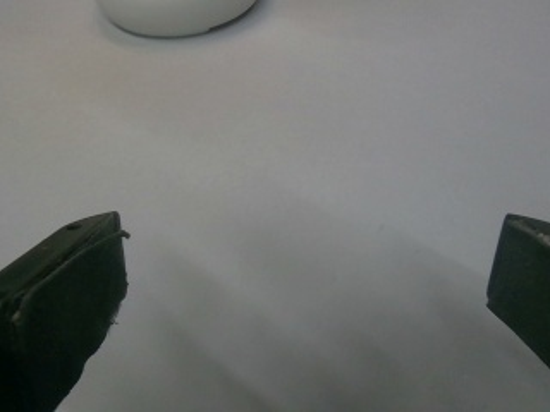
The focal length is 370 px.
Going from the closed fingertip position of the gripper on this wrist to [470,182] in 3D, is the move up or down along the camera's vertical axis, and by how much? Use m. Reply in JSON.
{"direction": "up", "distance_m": 0.019}

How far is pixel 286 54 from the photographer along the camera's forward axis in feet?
0.750

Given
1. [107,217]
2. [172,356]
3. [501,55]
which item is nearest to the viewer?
[107,217]

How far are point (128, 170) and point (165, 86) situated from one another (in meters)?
0.064

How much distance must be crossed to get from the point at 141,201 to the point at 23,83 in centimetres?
12.7

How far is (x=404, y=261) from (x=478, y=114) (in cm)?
10.0

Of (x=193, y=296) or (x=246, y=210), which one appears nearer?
(x=193, y=296)

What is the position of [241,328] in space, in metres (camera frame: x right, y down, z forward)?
(-0.012, 0.043, 0.131)

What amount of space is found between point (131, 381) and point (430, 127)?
17.2 centimetres

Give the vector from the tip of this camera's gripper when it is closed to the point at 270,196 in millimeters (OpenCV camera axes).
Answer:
(-8, -13, 52)

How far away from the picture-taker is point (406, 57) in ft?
0.733

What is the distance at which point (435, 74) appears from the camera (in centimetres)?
21.3

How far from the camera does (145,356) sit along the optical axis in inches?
4.96

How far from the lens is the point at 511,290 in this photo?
0.271ft

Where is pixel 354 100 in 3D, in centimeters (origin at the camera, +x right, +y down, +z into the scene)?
(4.3, -5.7, 20.2)

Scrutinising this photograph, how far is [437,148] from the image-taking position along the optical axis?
0.180m

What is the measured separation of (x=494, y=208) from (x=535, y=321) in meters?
0.093

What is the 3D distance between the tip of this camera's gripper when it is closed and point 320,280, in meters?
0.036

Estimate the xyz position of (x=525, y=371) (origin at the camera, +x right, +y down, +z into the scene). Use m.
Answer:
(0.081, 0.054, 0.121)

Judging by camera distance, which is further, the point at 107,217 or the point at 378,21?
the point at 378,21

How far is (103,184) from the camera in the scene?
171 millimetres

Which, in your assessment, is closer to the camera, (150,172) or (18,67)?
(150,172)

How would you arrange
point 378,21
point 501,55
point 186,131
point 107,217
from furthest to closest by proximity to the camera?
point 378,21 → point 501,55 → point 186,131 → point 107,217

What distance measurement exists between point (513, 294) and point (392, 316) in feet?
0.183

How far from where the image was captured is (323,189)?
0.167m

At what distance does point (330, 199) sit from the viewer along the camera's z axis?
163mm

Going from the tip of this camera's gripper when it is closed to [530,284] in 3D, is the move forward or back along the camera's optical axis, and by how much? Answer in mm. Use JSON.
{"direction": "back", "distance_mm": 34}
